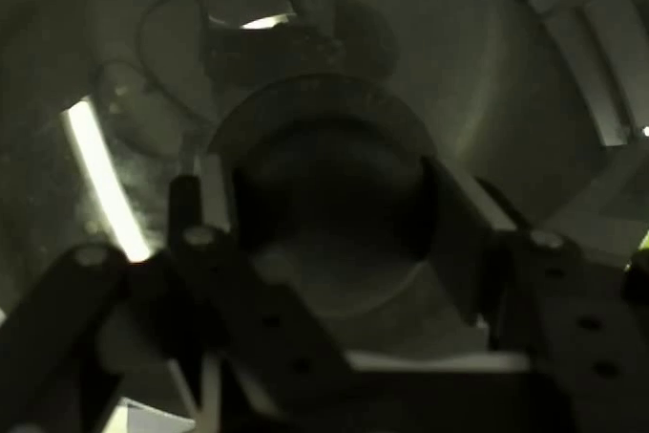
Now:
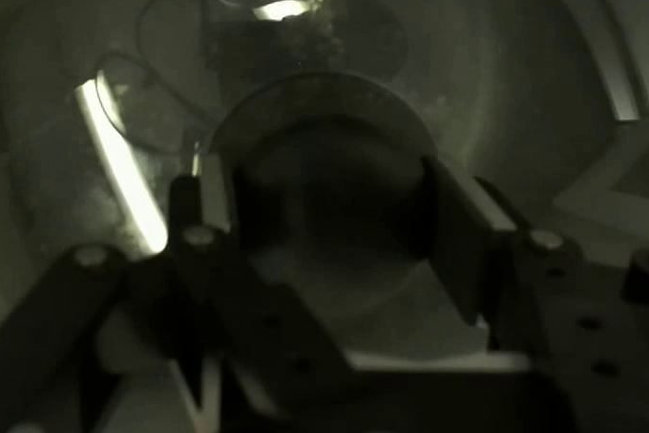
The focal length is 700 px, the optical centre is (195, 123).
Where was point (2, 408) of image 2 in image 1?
on the gripper
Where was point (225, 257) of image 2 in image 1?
on the gripper
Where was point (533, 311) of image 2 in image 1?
on the gripper
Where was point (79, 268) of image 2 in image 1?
on the gripper
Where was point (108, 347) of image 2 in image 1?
on the gripper
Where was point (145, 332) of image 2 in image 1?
on the gripper
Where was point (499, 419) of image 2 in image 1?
on the gripper
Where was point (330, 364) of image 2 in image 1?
on the gripper
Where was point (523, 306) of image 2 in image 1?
on the gripper
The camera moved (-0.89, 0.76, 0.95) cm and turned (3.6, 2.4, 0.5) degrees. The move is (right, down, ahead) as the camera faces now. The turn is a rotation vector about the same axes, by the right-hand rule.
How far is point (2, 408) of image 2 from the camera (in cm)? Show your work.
Same point in image 1: it moves with the camera, so can't triangulate
Estimated depth ≈ 8.6 cm
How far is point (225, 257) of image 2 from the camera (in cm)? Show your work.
Same point in image 1: it moves with the camera, so can't triangulate
Estimated depth ≈ 12.0 cm
